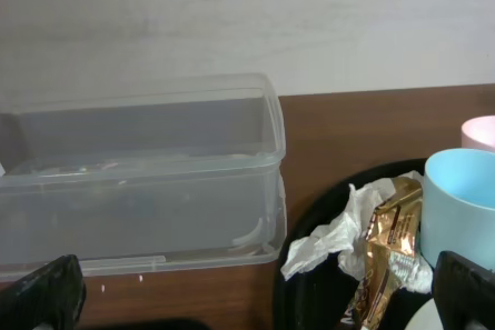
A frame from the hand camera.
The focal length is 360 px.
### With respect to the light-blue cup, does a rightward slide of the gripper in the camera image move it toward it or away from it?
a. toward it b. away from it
a

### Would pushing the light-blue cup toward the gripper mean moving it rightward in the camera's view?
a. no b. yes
a

